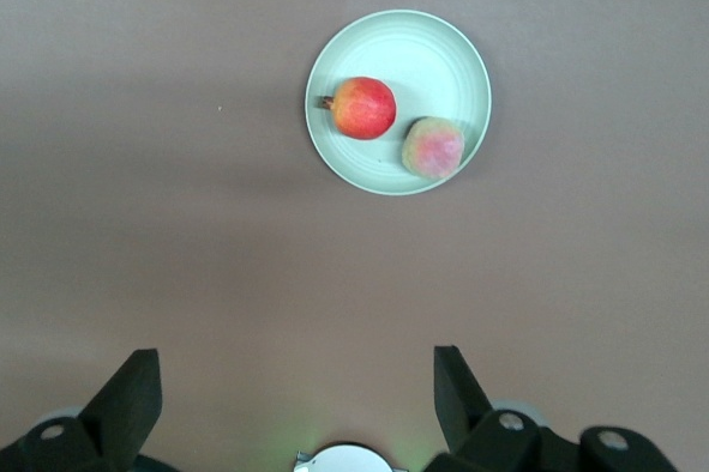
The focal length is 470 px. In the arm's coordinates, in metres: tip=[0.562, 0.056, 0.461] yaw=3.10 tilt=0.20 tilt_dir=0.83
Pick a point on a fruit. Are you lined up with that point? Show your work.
Fruit: pixel (364, 107)
Spot straight below the gripper: (361, 138)
Gap right in the image: about 0.005 m
Gap up in the image: about 0.048 m
Image right, in the arm's axes = (cos(yaw), sin(yaw)) = (cos(3.10), sin(3.10)) = (-0.999, 0.042)
Image up, in the arm's axes = (-sin(yaw), cos(yaw)) = (-0.042, -0.999)
Move = gap right * image right + gap up * image up = 0.005 * (-0.999, 0.042) + 0.048 * (-0.042, -0.999) = (-0.007, -0.048) m
Goal = tip + move = (0.562, 0.056) + (-0.007, -0.048) = (0.555, 0.008) m
Length of the move = sqrt((-0.007)^2 + (-0.048)^2) = 0.049 m
Lined up (within 0.02 m)? 0.049 >= 0.02, so no
